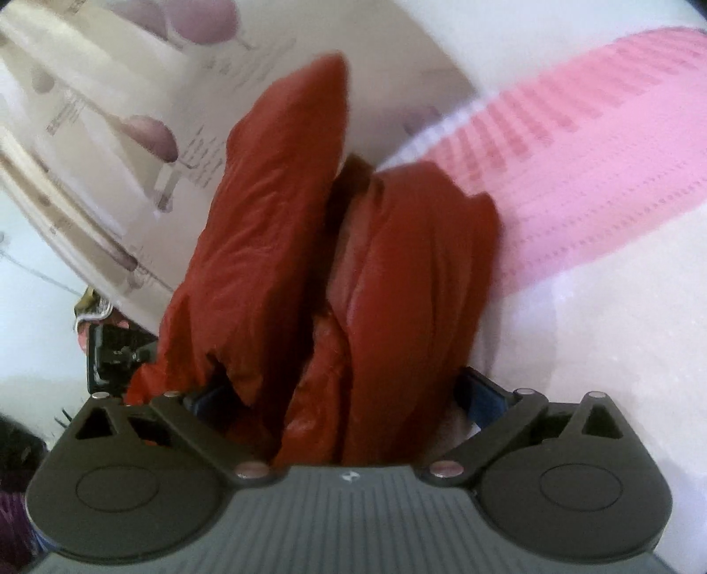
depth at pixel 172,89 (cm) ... 38.4
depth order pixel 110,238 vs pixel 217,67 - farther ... pixel 110,238
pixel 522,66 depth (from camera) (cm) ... 27.0
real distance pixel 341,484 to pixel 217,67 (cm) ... 50.9
